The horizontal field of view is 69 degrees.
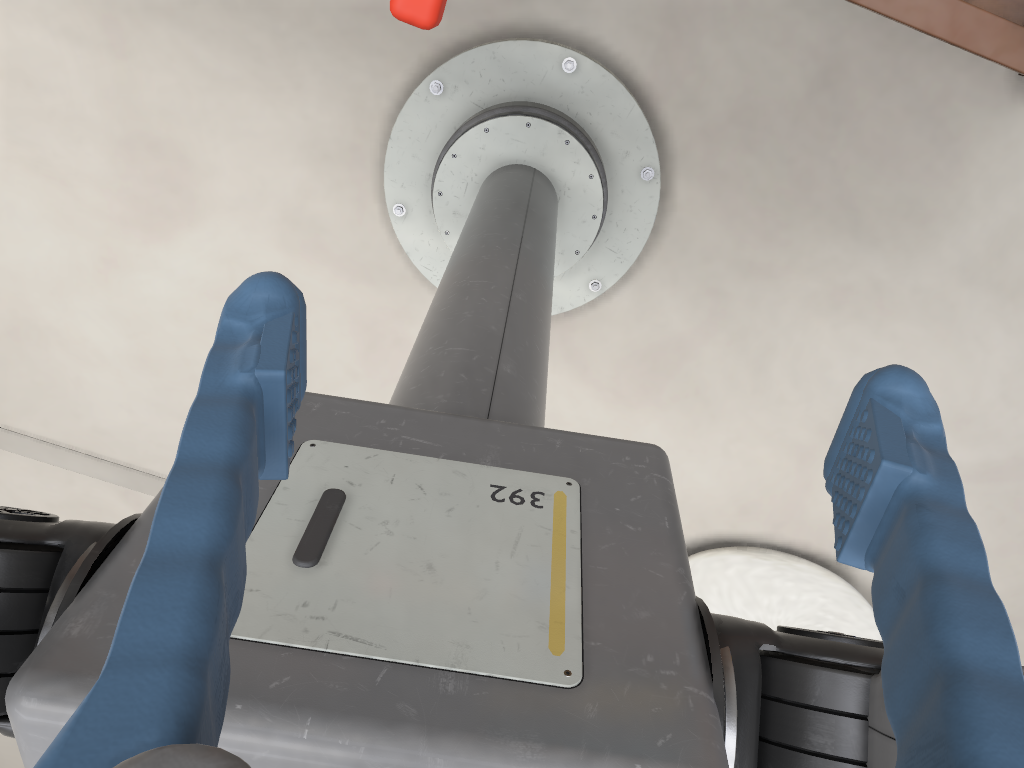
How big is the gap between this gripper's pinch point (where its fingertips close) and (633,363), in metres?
1.509

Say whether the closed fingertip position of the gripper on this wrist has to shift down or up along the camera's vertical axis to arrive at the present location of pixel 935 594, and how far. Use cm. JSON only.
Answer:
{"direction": "down", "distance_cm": 3.3}

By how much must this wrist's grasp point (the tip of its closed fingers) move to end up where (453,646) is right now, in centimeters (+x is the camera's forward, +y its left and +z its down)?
(17.5, 4.2, 12.6)

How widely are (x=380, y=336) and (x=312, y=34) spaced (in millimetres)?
622

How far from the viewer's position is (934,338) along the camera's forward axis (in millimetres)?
1582

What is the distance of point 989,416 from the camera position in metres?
1.664

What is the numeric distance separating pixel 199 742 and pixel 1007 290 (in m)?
1.797

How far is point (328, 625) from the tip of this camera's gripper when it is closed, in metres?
0.234

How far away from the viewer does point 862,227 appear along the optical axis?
1479 millimetres

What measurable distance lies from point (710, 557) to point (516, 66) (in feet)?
4.018

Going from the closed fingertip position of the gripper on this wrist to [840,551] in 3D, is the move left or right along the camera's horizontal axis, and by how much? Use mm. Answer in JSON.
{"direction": "right", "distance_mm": 51}

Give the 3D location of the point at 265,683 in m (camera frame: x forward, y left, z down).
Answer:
(0.323, 0.107, 0.130)

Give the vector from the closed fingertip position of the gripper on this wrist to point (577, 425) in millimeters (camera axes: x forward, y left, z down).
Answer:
(1576, -140, 100)

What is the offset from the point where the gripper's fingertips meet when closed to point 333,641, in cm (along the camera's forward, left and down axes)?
(16.9, 9.7, 12.1)

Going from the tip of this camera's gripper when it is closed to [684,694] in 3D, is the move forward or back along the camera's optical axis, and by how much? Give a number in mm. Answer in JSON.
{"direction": "forward", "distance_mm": 170}

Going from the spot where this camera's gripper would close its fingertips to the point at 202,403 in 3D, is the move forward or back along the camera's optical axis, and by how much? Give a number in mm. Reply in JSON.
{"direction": "back", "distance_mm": 49}

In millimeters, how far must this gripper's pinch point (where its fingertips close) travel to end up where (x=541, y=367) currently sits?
574

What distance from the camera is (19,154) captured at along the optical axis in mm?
1529

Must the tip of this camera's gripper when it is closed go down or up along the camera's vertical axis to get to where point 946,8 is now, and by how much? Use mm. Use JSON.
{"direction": "up", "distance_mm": 301}

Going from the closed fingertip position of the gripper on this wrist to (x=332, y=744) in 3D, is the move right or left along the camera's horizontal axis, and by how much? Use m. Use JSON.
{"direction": "left", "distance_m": 0.089}
